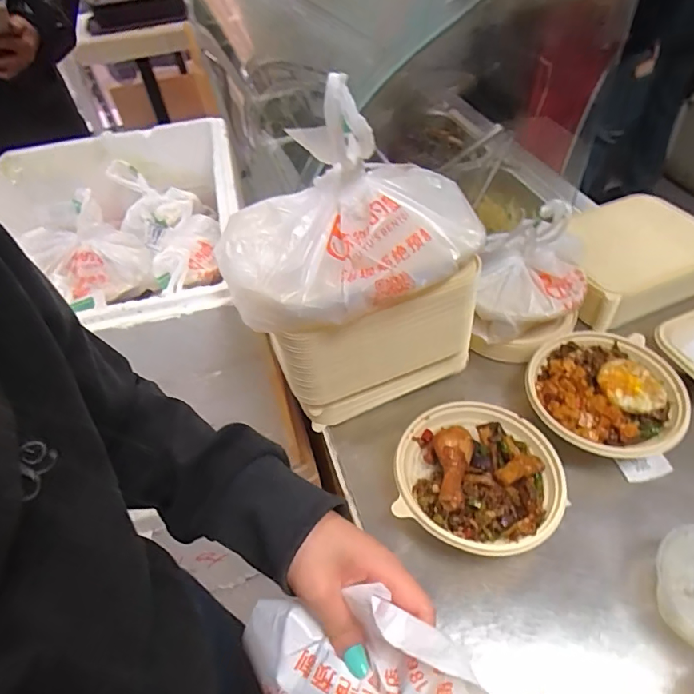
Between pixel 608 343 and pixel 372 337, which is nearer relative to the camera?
pixel 372 337

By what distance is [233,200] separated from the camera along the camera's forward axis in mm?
775

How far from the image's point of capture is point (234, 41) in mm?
1695

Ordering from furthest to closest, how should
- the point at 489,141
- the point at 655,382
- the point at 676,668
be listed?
1. the point at 489,141
2. the point at 655,382
3. the point at 676,668

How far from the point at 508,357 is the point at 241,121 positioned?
42.63 inches

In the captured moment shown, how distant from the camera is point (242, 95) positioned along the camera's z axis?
1.357 m

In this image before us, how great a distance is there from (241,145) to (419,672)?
1.402 metres

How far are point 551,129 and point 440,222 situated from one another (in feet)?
2.627

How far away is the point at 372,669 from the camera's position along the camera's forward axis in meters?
0.288

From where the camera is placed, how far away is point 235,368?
66.2 centimetres

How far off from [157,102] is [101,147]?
1807 millimetres

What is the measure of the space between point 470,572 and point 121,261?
0.666m

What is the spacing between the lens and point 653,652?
0.459 meters

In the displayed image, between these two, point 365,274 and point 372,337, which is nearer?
point 365,274

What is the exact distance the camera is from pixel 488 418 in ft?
1.873

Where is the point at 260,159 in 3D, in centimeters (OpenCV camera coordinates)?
(-24.2, -52.2, 133.2)

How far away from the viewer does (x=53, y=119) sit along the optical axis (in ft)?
3.864

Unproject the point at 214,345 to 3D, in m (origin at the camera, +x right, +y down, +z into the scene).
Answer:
(-0.173, -0.002, 0.626)

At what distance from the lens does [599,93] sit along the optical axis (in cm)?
117.8

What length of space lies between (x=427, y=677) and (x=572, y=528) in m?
0.332

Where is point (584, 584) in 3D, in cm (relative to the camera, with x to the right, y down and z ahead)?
(24.7, 24.7, 49.8)

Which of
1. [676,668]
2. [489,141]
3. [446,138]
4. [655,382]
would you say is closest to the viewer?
[676,668]

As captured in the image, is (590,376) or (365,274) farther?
(590,376)
